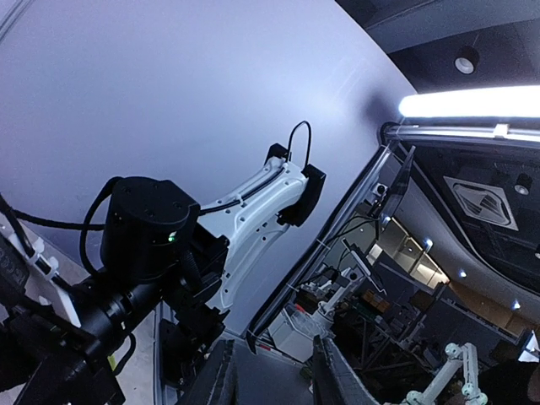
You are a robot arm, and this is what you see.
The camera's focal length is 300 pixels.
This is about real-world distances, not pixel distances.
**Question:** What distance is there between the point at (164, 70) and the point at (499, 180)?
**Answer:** Approximately 356.3 cm.

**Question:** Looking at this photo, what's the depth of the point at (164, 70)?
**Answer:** Approximately 60.6 cm.

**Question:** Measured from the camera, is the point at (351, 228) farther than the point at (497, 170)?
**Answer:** No.

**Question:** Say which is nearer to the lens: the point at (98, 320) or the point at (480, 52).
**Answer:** The point at (98, 320).

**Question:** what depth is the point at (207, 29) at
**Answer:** Approximately 61.3 cm.

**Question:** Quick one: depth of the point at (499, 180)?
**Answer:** Approximately 271.8 cm.

